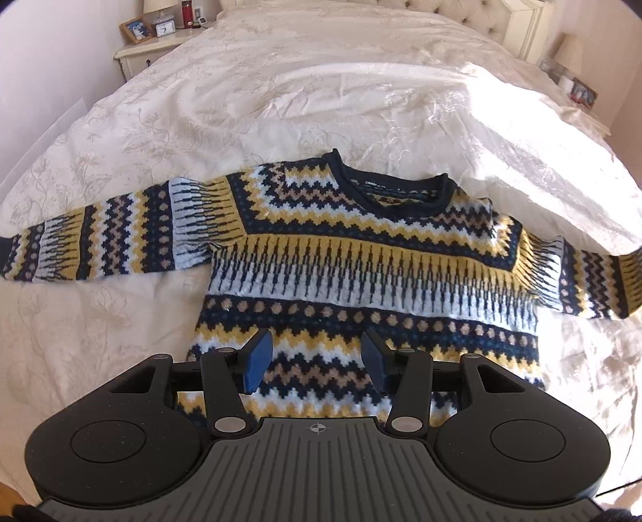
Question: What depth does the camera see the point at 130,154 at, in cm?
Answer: Approximately 39.7 centimetres.

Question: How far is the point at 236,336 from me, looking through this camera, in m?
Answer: I'd say 0.266 metres.

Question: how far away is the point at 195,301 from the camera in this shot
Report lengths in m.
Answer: The depth is 0.289 metres.

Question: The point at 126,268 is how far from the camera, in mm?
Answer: It's about 295 millimetres away.

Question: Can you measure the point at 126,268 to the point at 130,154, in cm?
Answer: I get 23.0 centimetres.

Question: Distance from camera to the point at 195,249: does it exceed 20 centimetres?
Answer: yep

